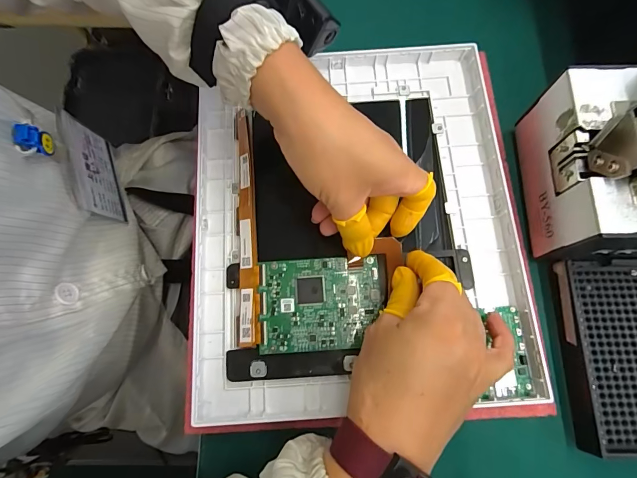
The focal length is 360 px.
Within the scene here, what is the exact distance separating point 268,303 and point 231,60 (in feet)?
0.554

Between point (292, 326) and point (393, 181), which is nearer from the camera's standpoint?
point (393, 181)

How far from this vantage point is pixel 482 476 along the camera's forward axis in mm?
256

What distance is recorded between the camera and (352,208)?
238 mm

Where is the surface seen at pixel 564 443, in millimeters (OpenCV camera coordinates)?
(182, 152, 264)

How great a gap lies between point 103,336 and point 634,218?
0.398 meters

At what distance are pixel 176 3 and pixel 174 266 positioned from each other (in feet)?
1.038

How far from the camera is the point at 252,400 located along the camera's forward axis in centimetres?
26.4

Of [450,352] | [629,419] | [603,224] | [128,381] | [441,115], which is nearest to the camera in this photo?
[450,352]

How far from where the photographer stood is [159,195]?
48.5 centimetres

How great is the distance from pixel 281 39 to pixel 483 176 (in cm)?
20.5

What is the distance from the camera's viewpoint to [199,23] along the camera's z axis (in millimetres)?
214

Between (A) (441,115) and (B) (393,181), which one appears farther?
(A) (441,115)

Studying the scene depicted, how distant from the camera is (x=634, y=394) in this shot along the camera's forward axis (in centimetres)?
25.9

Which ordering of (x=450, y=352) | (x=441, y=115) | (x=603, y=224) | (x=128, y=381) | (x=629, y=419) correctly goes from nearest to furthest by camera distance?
(x=450, y=352) → (x=603, y=224) → (x=629, y=419) → (x=441, y=115) → (x=128, y=381)

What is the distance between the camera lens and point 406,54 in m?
0.331

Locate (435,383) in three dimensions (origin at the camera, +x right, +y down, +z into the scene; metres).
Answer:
(0.063, 0.077, 0.191)

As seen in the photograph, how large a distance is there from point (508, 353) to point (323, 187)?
0.166 metres

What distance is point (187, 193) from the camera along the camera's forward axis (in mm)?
500

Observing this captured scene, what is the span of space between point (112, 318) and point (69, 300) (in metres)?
0.036

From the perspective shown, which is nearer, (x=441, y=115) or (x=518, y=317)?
(x=518, y=317)

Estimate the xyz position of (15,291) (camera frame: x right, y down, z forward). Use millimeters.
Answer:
(-214, 37, 252)

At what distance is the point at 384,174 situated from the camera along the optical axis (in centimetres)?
22.8
